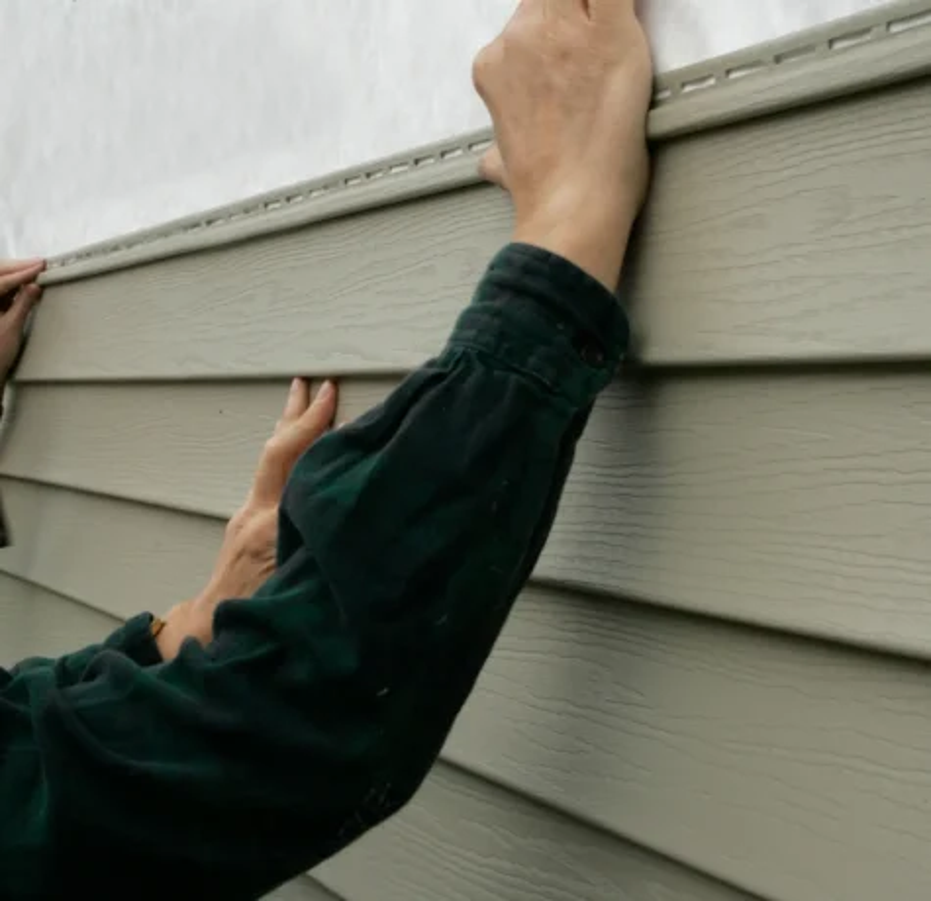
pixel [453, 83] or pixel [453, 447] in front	pixel [453, 447]
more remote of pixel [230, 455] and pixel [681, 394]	pixel [230, 455]
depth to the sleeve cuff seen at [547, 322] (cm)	100.8
